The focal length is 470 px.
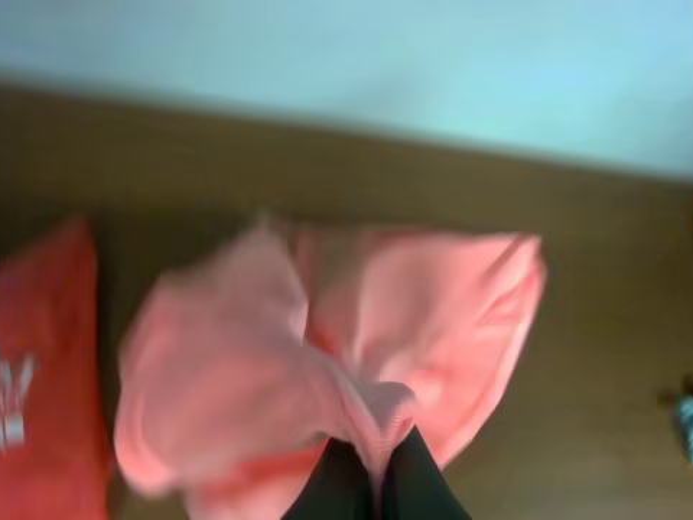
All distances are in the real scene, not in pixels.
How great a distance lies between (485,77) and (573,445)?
1.465ft

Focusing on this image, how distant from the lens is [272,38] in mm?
515

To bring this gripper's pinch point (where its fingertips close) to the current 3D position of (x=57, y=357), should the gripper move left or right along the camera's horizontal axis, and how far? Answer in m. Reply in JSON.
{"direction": "left", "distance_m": 0.243}

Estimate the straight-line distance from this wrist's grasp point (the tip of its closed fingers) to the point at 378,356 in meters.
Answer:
0.38

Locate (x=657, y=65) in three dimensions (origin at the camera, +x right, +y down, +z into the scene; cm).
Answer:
(39.4, -24.6, 56.1)

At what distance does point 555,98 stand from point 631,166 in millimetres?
252

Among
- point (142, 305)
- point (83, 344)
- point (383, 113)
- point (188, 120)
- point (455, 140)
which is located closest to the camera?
point (83, 344)

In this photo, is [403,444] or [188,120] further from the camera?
[188,120]

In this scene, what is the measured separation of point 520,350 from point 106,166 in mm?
505

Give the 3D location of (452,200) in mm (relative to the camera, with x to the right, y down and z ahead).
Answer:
(142, -80, 618)

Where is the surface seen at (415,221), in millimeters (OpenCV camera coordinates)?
(87, -48, 586)

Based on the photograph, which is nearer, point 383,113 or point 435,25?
point 435,25

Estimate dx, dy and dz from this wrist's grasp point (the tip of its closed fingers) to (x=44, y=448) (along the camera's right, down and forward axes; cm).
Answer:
(-23.2, 10.8, 27.0)

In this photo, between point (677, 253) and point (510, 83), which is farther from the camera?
point (677, 253)

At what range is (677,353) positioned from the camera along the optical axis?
597mm

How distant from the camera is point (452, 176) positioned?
63.8 centimetres

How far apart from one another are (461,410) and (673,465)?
279 millimetres

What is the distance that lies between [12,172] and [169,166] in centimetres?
14.6

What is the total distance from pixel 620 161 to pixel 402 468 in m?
0.82

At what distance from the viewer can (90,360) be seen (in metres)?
0.41

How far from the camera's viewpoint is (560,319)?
57.3cm

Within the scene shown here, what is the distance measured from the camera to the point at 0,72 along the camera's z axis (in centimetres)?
53.9

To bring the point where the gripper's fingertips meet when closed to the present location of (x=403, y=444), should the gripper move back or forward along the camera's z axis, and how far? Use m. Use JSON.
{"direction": "back", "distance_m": 0.021}

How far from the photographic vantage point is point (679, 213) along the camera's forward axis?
0.73 m

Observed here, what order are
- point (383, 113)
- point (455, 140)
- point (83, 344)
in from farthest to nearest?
1. point (455, 140)
2. point (383, 113)
3. point (83, 344)

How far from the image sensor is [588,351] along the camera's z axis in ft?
1.84

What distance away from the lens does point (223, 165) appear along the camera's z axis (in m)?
0.55
